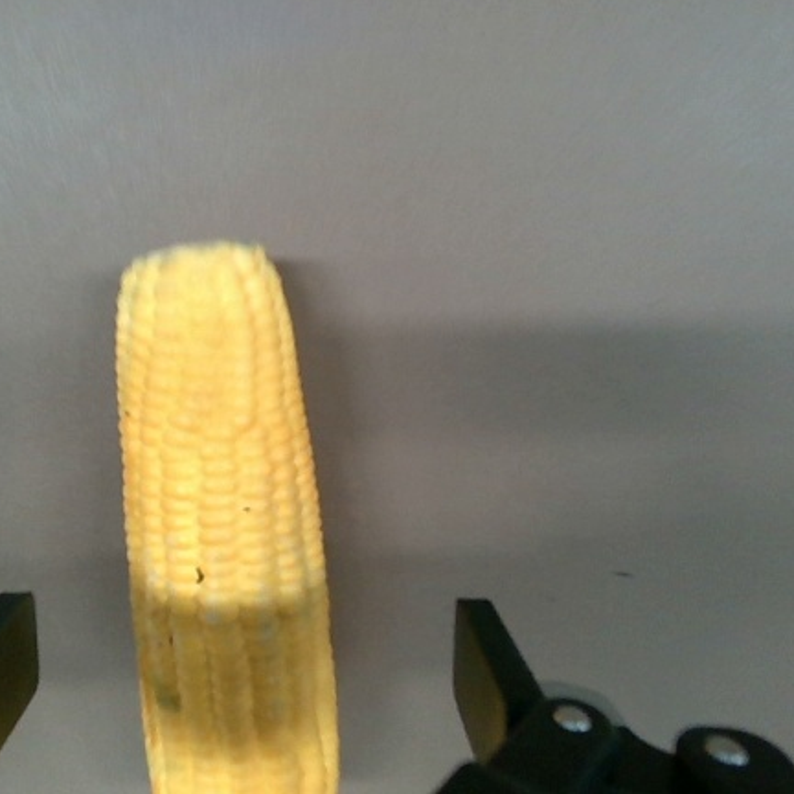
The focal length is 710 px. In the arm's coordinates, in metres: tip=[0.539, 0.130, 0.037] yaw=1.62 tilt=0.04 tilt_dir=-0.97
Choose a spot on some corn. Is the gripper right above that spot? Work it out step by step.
Corn: pixel (217, 467)
Where the gripper would land: (251, 614)
Gap right in the picture ≈ -0.006 m
Gap up in the picture ≈ 0.036 m
Picture right, in the arm's axes = (cos(yaw), sin(yaw)) = (cos(1.62), sin(1.62)) = (-0.049, 0.999)
Picture up, in the arm's axes = (-sin(yaw), cos(yaw)) = (-0.999, -0.049)
Move = gap right × picture right + gap up × picture up = -0.006 × (-0.049, 0.999) + 0.036 × (-0.999, -0.049) = (-0.036, -0.008) m
Target = tip + move = (0.539, 0.130) + (-0.036, -0.008) = (0.503, 0.122) m
Length of the move = √((-0.036)² + (-0.008)²) = 0.037 m
Lined up (within 0.02 m)? 0.037 ≥ 0.02, so no
